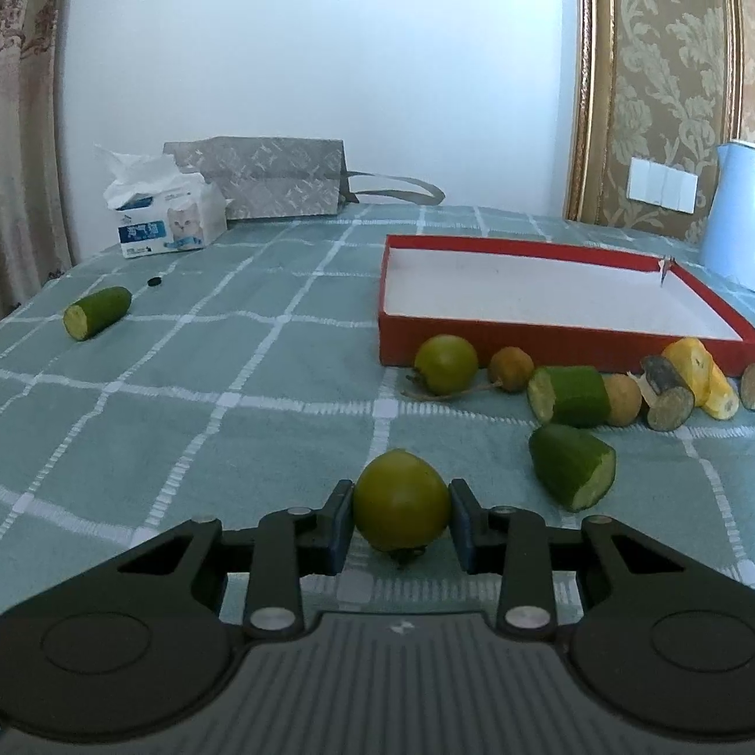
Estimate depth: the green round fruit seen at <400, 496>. Around 13.0 centimetres.
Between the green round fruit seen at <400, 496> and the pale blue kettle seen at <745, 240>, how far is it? 68.0 centimetres or so.
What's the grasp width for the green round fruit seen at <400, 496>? Around 3.1 centimetres across.
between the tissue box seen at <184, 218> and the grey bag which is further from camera Probably the grey bag.
